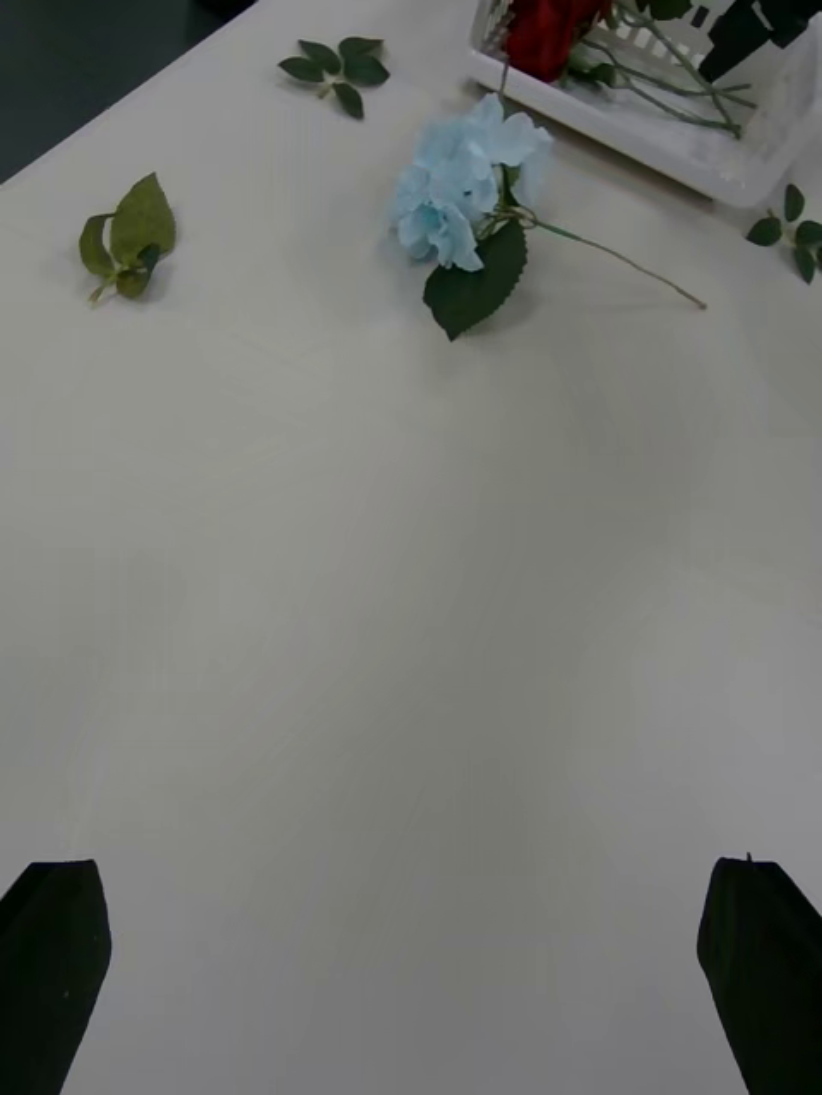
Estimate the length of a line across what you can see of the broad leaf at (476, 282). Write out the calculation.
True span ~ 8.5 cm
Opposite edges: (432, 312), (526, 250)
Span in the image = sqrt((526 - 432)**2 + (312 - 250)**2) = 113 px
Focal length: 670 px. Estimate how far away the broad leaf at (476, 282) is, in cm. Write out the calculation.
Depth = focal length * true span / span in the image = 670 * 8.5 / 113 = 50.4 cm
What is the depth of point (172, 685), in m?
0.353
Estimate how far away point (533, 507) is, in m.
0.469
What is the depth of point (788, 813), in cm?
40.9
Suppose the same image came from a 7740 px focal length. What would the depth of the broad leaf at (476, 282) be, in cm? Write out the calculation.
Depth = focal length * true span / span in the image = 7740 * 8.5 / 113 = 582.2 cm
